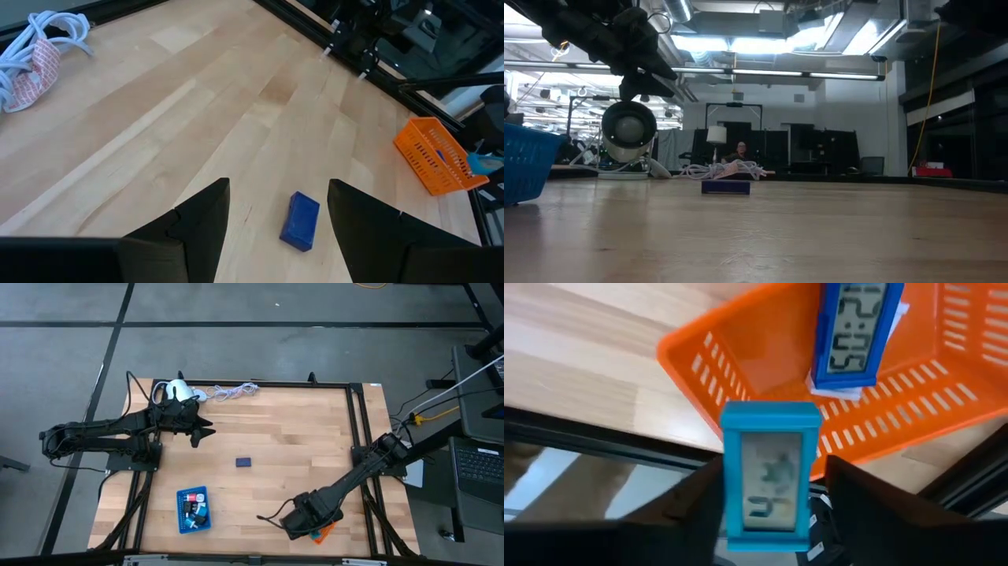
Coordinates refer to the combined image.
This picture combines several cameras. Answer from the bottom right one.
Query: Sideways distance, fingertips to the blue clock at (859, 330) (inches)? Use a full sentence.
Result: The horizontal offset in the image from the tool tip to the blue clock at (859, 330) is 1.8 in right.
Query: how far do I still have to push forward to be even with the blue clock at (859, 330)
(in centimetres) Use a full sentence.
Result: For the fingertips to be even with the blue clock at (859, 330), the arm must advance 4.9 cm.
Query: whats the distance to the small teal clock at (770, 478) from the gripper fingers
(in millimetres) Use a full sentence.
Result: Distance from the claw tips to the small teal clock at (770, 478) is estimated at 15 mm.
